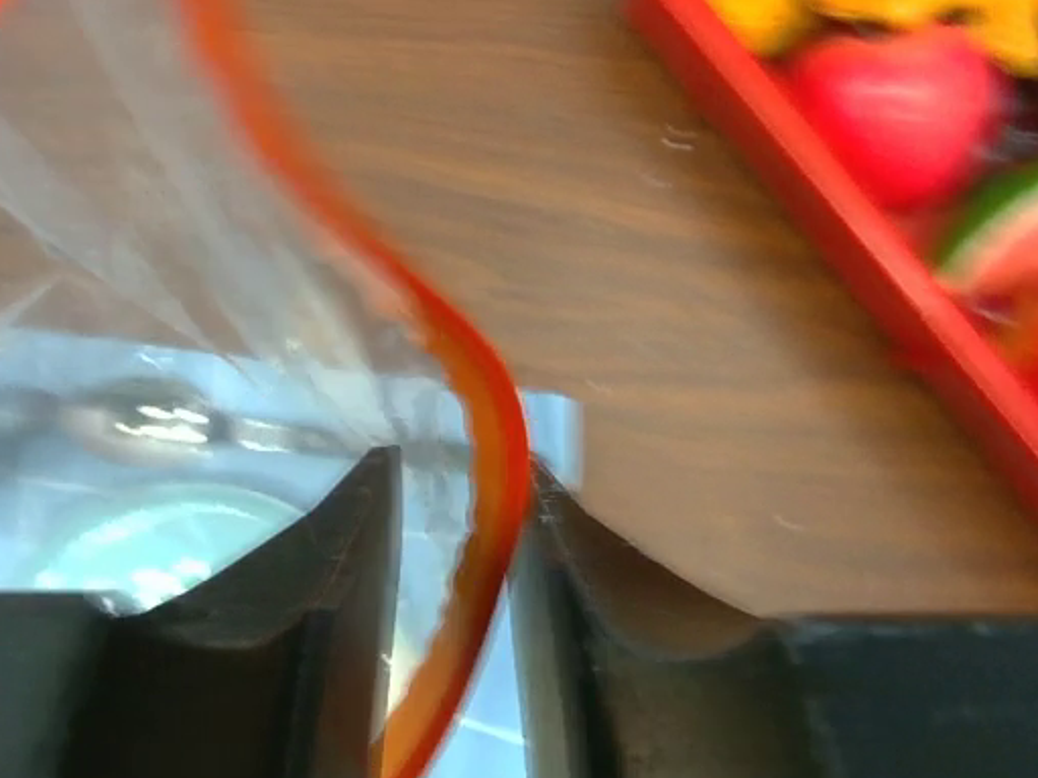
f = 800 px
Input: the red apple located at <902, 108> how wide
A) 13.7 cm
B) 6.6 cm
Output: B
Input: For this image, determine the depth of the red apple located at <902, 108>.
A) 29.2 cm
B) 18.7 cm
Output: A
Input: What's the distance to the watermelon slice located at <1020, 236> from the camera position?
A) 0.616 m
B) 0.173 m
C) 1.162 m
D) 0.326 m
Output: D
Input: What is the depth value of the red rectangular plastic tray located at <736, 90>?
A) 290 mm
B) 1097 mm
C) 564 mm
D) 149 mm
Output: A
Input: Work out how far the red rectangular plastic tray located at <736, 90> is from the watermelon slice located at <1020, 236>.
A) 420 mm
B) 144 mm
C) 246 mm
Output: B
